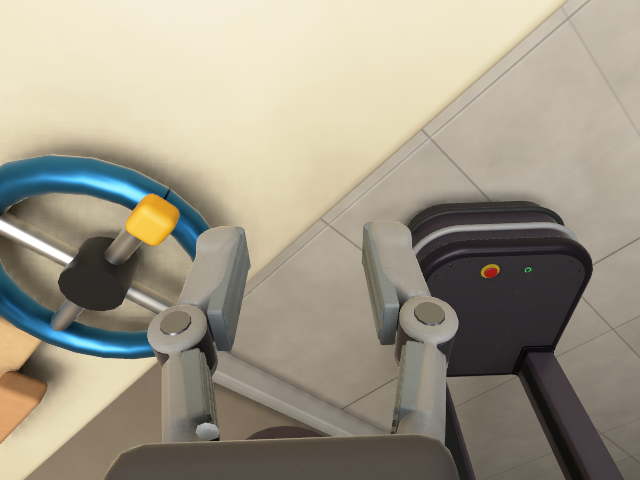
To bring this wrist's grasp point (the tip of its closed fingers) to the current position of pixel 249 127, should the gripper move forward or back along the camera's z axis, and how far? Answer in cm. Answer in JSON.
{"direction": "forward", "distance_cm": 6.3}

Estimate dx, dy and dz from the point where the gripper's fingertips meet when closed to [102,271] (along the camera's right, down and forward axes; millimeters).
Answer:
(-95, 7, 72)

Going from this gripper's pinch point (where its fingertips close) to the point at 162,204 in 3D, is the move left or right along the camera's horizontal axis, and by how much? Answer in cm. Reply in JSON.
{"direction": "left", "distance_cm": 5.8}

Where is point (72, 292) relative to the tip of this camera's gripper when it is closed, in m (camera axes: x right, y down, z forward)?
(-0.114, 0.018, 0.079)

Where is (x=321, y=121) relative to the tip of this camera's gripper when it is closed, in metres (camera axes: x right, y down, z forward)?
(0.005, -0.059, 0.062)

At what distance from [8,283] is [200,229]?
0.108 metres

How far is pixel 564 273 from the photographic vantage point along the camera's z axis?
1103mm

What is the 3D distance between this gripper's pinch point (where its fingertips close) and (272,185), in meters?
0.089

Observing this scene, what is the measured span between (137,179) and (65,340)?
0.115 metres

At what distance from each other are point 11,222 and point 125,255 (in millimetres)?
49

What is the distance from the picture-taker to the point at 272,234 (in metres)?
0.219

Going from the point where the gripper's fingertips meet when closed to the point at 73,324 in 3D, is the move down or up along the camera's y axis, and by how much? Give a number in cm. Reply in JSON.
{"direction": "down", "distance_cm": 4.0}

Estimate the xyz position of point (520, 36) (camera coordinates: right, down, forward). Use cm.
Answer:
(7.8, -7.9, 16.3)

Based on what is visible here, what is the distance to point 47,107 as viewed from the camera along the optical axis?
0.573 ft

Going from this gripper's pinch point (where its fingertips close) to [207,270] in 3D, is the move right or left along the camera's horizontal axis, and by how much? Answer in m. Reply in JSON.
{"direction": "left", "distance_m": 0.024}

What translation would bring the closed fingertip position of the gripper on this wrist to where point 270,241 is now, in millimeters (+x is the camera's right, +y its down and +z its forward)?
(-22, -7, 101)

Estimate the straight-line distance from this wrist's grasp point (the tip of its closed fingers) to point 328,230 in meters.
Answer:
1.215

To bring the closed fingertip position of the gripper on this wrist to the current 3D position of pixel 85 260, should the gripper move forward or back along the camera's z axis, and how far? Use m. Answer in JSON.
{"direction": "forward", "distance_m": 0.072}

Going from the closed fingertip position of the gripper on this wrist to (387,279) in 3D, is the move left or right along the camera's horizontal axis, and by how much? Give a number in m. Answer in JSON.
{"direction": "right", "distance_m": 0.021}

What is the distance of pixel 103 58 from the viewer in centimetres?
16.4
